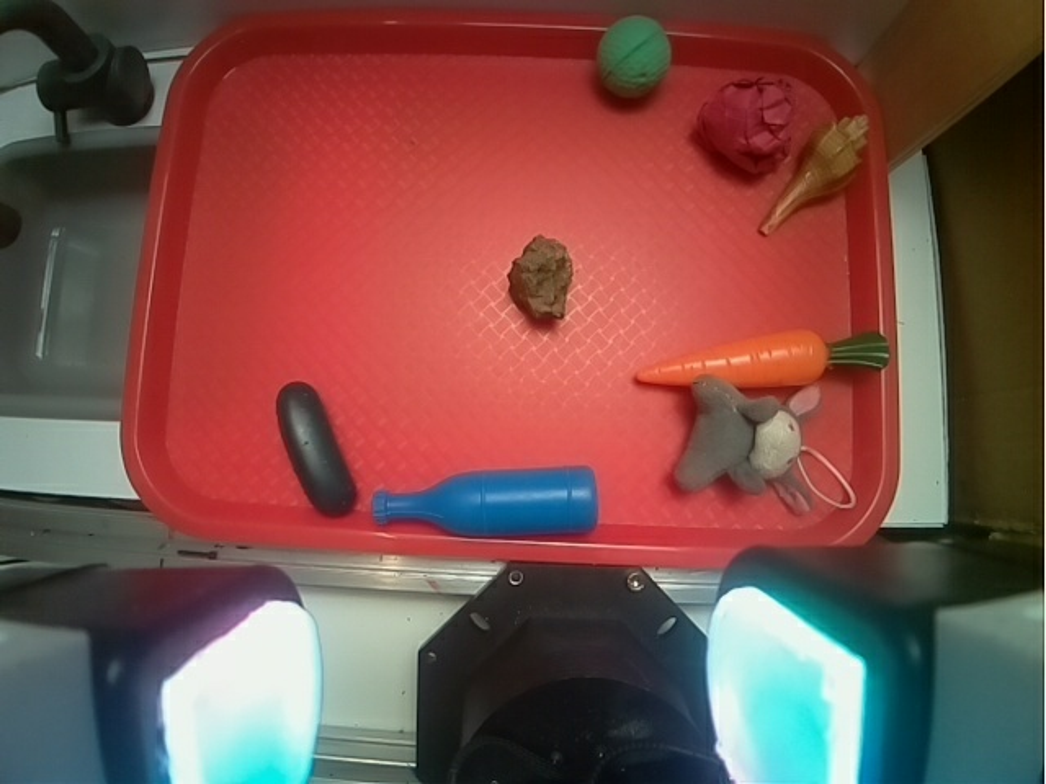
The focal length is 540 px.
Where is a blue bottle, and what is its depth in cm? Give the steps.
Position in the image: (487, 502)
Edge pixels: (373, 507), (596, 500)
Apparent size = √((596 - 373)² + (507 - 500)²) = 223 px
Real size ≈ 12.0 cm
Depth = focal length · real size / apparent size = 540 · 12.0 / 223 = 29.1 cm
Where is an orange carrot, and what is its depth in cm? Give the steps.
Position in the image: (755, 353)
Edge pixels: (637, 374), (888, 349)
Apparent size = √((888 - 637)² + (374 - 349)²) = 252 px
Real size ≈ 13.9 cm
Depth = focal length · real size / apparent size = 540 · 13.9 / 252 = 29.8 cm
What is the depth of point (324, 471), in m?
0.291
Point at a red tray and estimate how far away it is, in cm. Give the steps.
Position in the image: (182, 245)
Edge pixels: (140, 270), (894, 309)
Apparent size = √((894 - 140)² + (309 - 270)²) = 755 px
Real size ≈ 44.5 cm
Depth = focal length · real size / apparent size = 540 · 44.5 / 755 = 31.8 cm
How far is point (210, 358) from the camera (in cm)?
32.2
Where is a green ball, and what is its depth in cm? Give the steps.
Position in the image: (633, 56)
Edge pixels: (597, 57), (670, 57)
Apparent size = 670 - 597 = 73 px
Real size ≈ 4.3 cm
Depth = focal length · real size / apparent size = 540 · 4.3 / 73 = 31.8 cm
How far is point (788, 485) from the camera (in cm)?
29.7
